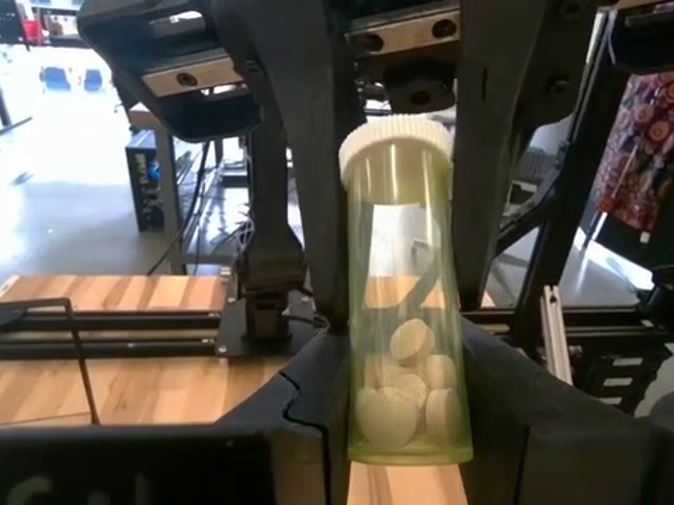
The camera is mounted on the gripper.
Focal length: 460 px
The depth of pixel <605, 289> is 2.29 m.
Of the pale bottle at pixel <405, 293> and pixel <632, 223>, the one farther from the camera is pixel <632, 223>.
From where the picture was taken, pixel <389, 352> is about 0.08 m away.
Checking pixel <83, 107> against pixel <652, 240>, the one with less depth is pixel <652, 240>.
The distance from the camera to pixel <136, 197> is 2.49 m.
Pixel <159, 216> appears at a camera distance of 2.55 m.
